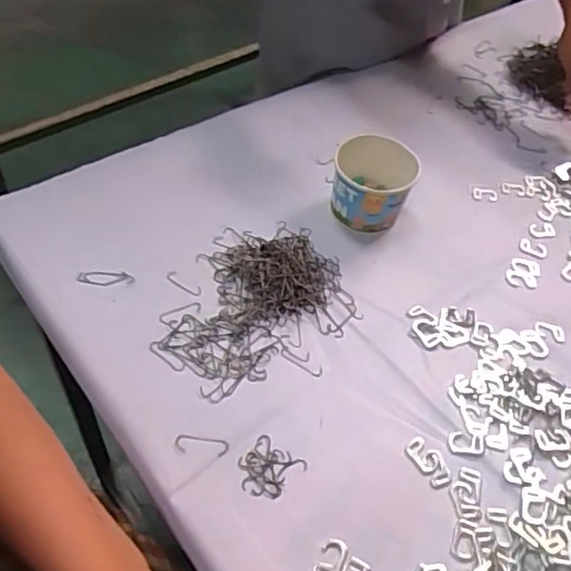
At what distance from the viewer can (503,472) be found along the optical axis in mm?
509

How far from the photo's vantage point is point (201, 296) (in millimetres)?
597

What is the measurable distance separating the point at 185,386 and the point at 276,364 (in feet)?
0.285

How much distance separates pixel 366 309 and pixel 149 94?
3.847 ft

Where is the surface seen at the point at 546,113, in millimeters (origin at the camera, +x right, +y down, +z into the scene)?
(385, -254, 866)

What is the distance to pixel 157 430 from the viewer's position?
0.499m

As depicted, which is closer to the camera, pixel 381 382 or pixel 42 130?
pixel 381 382

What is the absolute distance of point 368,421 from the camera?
525mm

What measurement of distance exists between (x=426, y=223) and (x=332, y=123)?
0.197 meters

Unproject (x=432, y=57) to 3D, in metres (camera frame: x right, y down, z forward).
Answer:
(0.234, -0.364, 0.937)

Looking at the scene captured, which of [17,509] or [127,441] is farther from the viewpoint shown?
[127,441]

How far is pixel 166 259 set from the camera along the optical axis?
0.619 metres

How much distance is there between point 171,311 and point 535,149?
555 mm

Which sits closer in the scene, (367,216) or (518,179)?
(367,216)

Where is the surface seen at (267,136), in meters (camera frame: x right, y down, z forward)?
(-0.024, -0.197, 0.775)

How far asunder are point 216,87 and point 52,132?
1.451 ft

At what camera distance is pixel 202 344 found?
560mm

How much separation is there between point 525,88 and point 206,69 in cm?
92.0

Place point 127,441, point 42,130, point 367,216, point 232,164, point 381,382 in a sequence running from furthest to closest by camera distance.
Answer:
point 42,130 → point 232,164 → point 367,216 → point 381,382 → point 127,441

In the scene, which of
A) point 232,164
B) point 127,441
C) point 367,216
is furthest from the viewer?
point 232,164

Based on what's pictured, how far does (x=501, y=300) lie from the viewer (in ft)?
2.065

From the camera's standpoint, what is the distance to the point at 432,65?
924 millimetres

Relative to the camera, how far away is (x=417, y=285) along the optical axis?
0.631 meters
